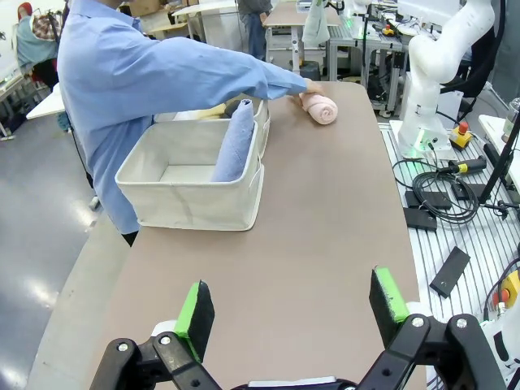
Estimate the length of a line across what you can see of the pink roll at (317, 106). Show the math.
Real size: about 7.2 cm
Endpoints: (310, 114), (327, 97)
Size in pixels = sqrt((327 - 310)^2 + (114 - 97)^2) = 24 px
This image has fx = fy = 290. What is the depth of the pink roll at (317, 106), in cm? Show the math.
Depth = focal length * real size / size in pixels = 290 * 7.2 / 24 = 87.0 cm
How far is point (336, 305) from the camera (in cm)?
48.3
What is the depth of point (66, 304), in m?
1.43
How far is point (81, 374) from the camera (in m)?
1.13
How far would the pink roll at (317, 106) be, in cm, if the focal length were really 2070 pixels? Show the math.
Depth = focal length * real size / size in pixels = 2070 * 7.2 / 24 = 621.0 cm
